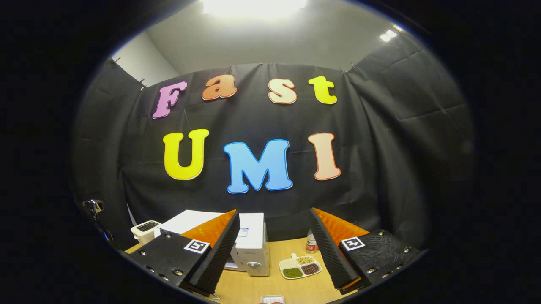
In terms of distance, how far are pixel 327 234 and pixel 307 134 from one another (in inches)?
27.72

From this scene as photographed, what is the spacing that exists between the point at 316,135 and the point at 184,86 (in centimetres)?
95.2

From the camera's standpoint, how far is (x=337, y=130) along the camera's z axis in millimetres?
757

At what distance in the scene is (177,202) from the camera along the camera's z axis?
591mm

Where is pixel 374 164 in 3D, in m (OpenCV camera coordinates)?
(0.647, 0.065, 0.663)

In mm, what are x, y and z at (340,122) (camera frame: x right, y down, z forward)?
(445, -238, 763)

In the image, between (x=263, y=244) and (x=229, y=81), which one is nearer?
(x=263, y=244)

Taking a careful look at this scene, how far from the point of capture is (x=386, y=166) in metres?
0.575

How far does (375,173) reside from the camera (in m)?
0.652

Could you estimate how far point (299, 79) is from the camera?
0.787 meters

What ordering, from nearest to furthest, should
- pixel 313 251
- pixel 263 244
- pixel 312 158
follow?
pixel 263 244 → pixel 313 251 → pixel 312 158

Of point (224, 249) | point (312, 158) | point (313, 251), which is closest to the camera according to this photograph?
point (224, 249)

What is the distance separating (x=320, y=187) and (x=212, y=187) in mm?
586

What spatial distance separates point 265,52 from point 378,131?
1943 millimetres

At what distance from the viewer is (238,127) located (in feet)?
2.298

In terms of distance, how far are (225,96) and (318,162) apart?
692 millimetres

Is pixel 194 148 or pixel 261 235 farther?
pixel 194 148

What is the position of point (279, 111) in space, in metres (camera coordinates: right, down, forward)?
(0.044, -0.281, 0.738)

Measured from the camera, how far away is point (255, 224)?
454 millimetres

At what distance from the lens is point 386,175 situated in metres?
0.572

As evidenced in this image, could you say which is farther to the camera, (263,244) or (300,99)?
(300,99)

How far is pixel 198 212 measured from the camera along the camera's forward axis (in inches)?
21.11

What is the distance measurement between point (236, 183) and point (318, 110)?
686 mm
